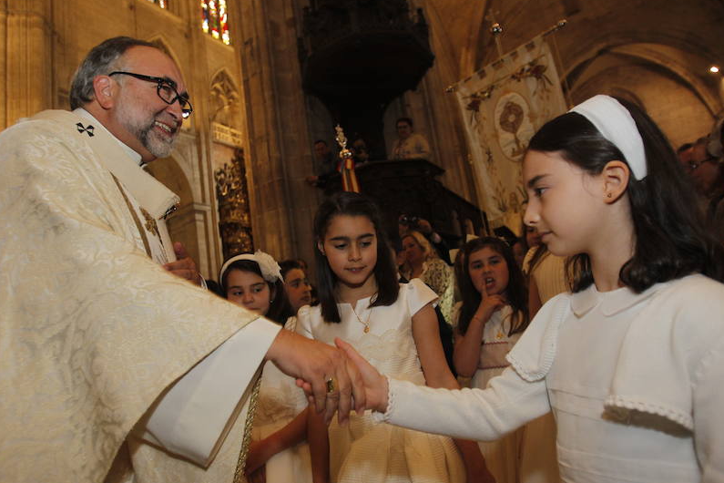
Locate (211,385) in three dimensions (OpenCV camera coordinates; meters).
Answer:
(-0.34, 0.33, 1.15)

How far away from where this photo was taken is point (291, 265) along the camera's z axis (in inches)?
174

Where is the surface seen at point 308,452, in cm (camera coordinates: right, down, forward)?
(-24, 94, 223)

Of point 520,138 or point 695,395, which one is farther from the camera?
point 520,138

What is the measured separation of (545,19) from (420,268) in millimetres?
14714

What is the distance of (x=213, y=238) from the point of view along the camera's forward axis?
18.1m

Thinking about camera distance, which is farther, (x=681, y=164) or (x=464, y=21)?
(x=464, y=21)

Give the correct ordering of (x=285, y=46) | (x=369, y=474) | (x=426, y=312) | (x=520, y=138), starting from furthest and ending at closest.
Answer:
(x=285, y=46), (x=520, y=138), (x=426, y=312), (x=369, y=474)

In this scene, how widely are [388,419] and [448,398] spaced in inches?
6.8

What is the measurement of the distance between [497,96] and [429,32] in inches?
64.1

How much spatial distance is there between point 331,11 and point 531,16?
11891 millimetres

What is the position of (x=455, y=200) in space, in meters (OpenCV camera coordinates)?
(1.33, -0.57, 7.20)

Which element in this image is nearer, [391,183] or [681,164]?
[681,164]

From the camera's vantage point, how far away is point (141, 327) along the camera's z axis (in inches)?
44.6

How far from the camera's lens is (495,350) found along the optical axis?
9.15 feet

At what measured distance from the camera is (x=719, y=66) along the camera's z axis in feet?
47.0

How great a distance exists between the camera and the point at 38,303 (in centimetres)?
120

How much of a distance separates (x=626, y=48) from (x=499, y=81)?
13911 mm

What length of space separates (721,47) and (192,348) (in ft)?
58.2

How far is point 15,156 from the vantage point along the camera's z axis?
1.34m

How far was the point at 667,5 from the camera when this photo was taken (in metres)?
15.3

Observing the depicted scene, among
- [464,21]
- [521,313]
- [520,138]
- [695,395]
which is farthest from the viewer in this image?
[464,21]

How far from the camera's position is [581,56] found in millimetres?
17357
